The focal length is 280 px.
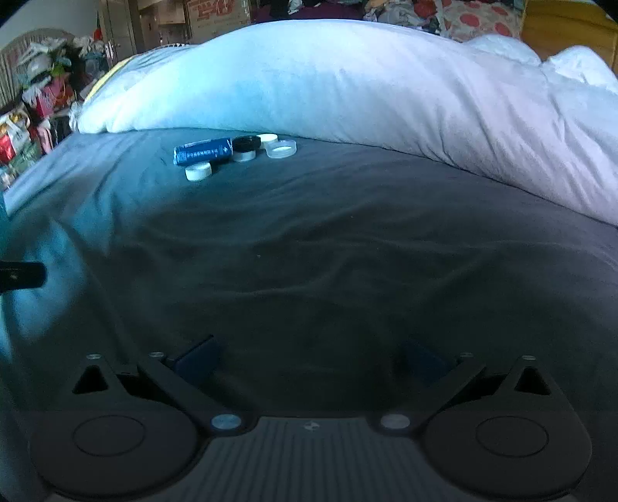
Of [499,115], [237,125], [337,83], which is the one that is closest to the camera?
[499,115]

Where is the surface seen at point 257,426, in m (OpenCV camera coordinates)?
(-0.012, 0.035, 0.057)

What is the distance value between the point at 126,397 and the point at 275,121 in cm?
52.1

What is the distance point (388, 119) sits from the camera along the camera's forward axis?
1.309 feet

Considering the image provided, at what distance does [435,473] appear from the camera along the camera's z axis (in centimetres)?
4.0

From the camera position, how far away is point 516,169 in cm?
32.3

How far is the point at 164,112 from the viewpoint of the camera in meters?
0.559

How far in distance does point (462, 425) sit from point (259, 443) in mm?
45

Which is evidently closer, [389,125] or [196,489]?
[196,489]

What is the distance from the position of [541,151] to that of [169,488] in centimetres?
51.2

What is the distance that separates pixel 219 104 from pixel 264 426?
613 mm

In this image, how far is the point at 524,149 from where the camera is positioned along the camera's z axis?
12.41 inches

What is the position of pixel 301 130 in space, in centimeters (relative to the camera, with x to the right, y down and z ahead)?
(-1.9, -24.5, 46.9)

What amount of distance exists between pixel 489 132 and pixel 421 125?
0.108m

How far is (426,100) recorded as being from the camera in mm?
372

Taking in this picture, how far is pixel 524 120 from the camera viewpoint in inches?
12.38

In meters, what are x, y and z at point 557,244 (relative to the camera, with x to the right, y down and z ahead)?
(0.318, -0.031, 0.269)

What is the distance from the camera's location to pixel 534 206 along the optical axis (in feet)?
1.053

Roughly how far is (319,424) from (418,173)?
395 mm

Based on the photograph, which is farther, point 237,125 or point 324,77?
point 237,125

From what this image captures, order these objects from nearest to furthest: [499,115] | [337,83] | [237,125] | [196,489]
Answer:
[196,489] < [499,115] < [337,83] < [237,125]

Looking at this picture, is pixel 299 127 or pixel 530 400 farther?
pixel 299 127

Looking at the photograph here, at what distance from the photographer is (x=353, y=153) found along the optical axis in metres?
0.431
